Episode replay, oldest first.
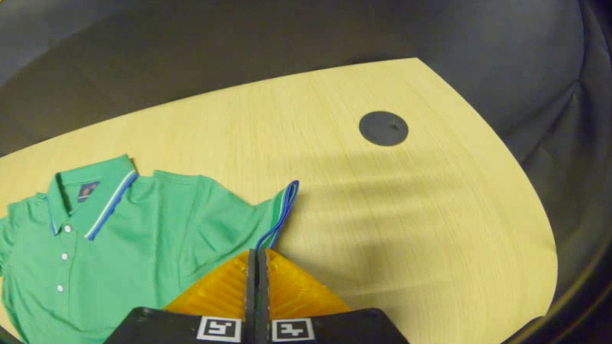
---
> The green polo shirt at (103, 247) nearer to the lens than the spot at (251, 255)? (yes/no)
No.
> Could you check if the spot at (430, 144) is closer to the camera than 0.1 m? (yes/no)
No.
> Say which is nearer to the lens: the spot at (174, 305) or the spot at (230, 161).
In the comparison between the spot at (174, 305) and the spot at (230, 161), the closer to the camera is the spot at (174, 305).
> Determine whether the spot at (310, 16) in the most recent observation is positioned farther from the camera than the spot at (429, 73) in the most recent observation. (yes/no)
No.
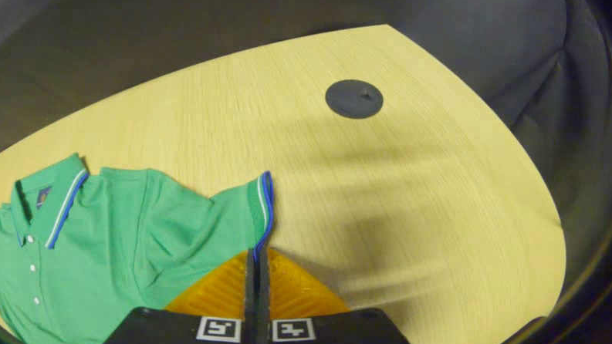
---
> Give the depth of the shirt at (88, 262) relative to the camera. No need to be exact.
Relative to the camera, the shirt at (88, 262) sits at a depth of 0.14 m.
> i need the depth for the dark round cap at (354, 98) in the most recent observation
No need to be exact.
Measured from the camera, the dark round cap at (354, 98) in the most recent observation is 0.23 m away.
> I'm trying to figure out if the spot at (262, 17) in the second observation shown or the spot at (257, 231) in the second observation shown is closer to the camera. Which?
Looking at the spot at (262, 17) in the second observation shown and the spot at (257, 231) in the second observation shown, what sits nearer the lens is the spot at (257, 231) in the second observation shown.
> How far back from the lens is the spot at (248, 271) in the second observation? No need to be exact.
The spot at (248, 271) in the second observation appears at a camera distance of 0.11 m.
